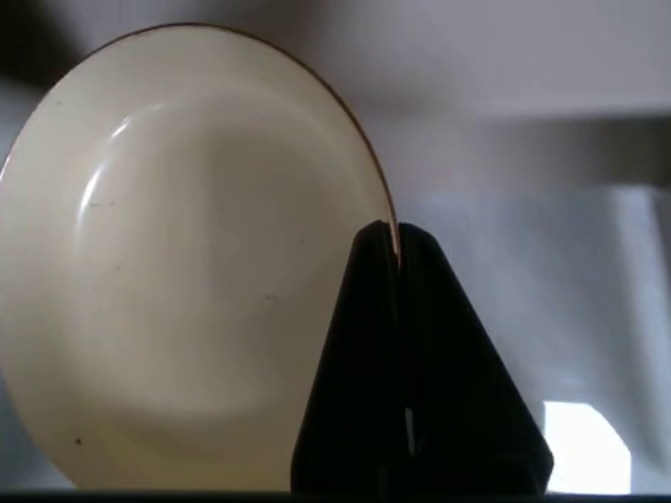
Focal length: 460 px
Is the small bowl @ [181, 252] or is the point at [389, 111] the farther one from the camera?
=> the point at [389, 111]
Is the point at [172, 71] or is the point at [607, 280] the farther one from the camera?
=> the point at [607, 280]
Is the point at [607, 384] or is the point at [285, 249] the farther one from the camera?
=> the point at [607, 384]
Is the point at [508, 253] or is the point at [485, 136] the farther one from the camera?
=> the point at [508, 253]
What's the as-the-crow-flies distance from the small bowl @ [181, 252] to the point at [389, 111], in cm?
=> 12.2 cm
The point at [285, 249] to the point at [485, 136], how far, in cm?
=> 35.5 cm
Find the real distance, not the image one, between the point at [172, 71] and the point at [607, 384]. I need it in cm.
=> 61.1 cm
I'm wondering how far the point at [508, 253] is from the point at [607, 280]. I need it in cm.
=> 12.4 cm
